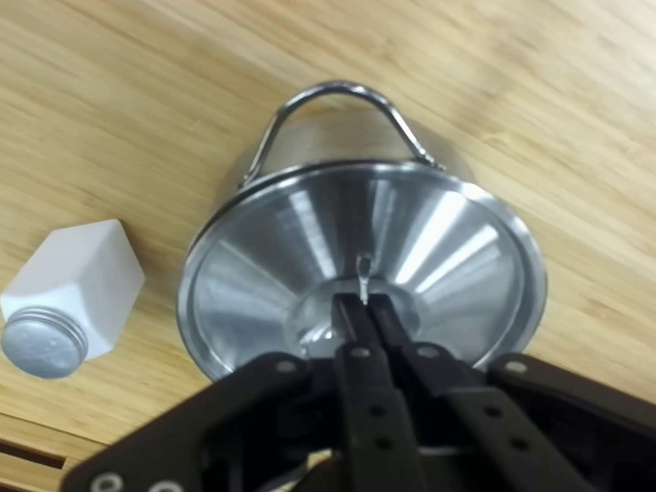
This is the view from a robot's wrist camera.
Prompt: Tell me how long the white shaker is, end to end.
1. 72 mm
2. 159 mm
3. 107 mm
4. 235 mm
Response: 1.

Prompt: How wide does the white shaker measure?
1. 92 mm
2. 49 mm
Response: 2.

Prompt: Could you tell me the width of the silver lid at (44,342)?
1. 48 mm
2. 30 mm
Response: 2.

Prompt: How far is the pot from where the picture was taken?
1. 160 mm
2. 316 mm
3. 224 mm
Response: 1.

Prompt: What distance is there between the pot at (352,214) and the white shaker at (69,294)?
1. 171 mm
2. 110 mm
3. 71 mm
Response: 2.

